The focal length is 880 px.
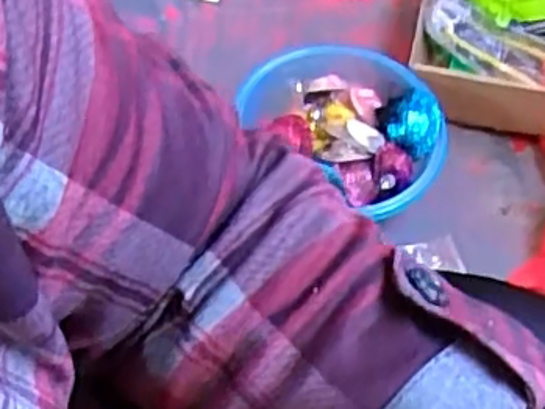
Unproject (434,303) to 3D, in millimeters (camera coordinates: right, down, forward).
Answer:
(54, 33, 298)

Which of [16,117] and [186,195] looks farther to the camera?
[186,195]

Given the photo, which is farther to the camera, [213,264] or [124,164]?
[213,264]

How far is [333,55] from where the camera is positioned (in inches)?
38.70

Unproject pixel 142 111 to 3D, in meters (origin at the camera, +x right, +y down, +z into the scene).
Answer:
(-0.039, -0.028, 0.264)

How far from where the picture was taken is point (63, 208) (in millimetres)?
234

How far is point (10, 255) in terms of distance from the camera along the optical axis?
0.209 meters

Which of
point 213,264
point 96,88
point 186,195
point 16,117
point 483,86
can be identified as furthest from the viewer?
point 483,86

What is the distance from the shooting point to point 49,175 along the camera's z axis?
0.738 feet

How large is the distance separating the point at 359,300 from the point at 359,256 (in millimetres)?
19

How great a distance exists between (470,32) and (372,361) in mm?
794

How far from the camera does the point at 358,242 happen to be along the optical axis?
0.319 m

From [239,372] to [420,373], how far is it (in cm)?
6.0

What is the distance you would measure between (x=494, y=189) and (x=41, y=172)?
83.1 cm

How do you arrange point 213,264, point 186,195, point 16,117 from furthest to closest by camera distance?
point 213,264
point 186,195
point 16,117

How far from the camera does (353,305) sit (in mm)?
301

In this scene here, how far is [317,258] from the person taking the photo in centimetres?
31.5

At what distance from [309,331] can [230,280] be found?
0.032m

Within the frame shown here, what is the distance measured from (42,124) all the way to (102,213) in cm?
4.1

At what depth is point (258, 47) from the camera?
1202 millimetres

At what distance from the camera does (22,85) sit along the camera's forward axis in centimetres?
21.2

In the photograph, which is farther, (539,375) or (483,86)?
(483,86)

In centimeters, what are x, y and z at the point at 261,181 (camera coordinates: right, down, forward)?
(-0.4, -0.8, 32.2)
